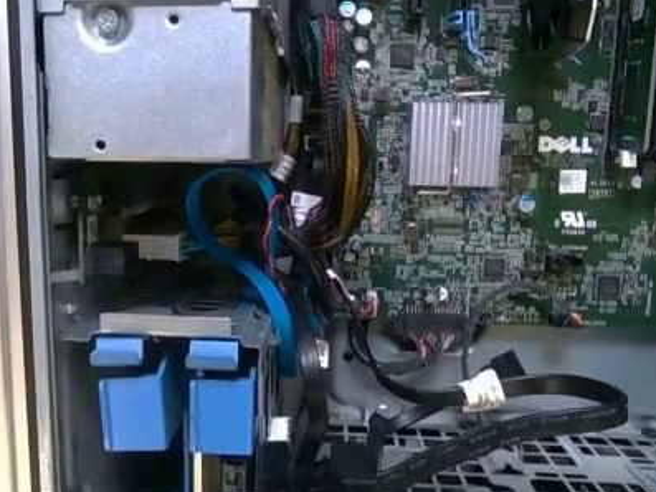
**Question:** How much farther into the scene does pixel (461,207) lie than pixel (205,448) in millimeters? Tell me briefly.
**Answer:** Estimated 126 millimeters.

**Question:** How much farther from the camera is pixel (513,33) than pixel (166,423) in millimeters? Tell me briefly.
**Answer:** Around 113 millimeters, I think.

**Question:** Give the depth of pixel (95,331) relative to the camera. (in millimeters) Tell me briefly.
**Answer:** Around 212 millimeters.

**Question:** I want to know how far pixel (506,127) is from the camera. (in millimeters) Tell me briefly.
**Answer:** Roughly 335 millimeters.

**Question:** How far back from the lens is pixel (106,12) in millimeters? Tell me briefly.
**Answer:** Maybe 188 millimeters.

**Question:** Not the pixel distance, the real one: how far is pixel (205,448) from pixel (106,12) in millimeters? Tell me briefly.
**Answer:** About 141 millimeters apart.

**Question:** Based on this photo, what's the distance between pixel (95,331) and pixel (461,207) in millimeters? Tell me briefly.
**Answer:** About 200 millimeters apart.

